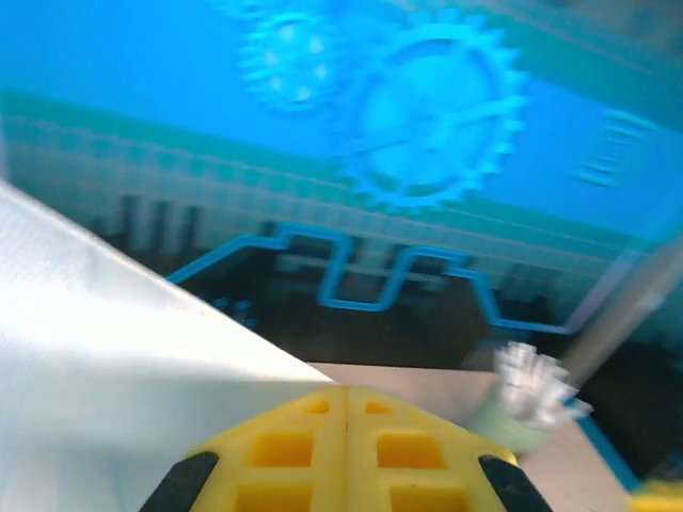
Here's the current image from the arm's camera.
> Which is closer: point 446,346, point 218,166?
Point 218,166.
> Which is closer: point 180,203, point 366,237?
Point 180,203.
> Which is closer: point 434,324, point 363,84?
Point 363,84.
> Guess how far point 143,75 is from the lens.
48.2 cm.
> Next, the distance between point 366,237 and point 434,324.
27.1 cm.
> Tell me how far it is between point 218,166 and point 180,203.
7.6 cm.
